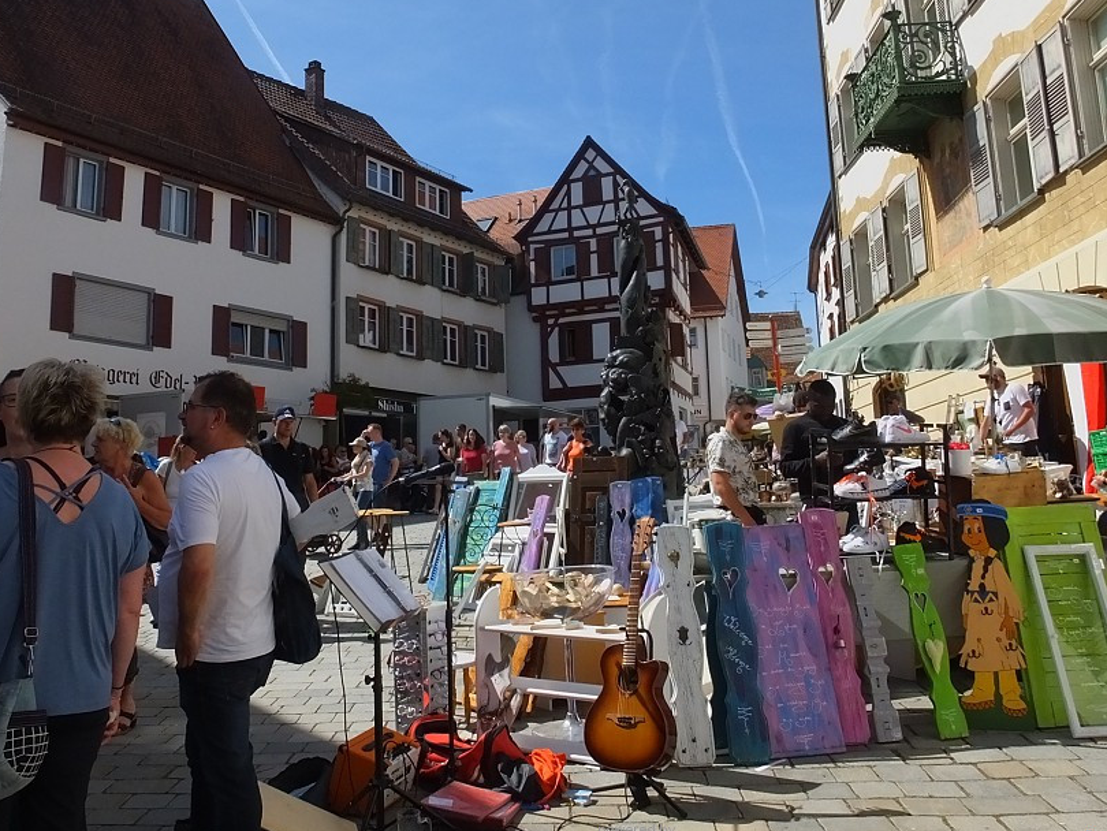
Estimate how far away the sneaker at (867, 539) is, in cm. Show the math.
Opposite edges: (839, 541), (887, 540)
Actual span across the view ≈ 29.3 cm
Apparent span = √((887 − 839)² + (541 − 540)²) = 48 px
Focal length ≈ 980 px
Distance from the camera = focal length × actual span ÷ apparent span = 980 × 29.3 ÷ 48 = 598.2 cm
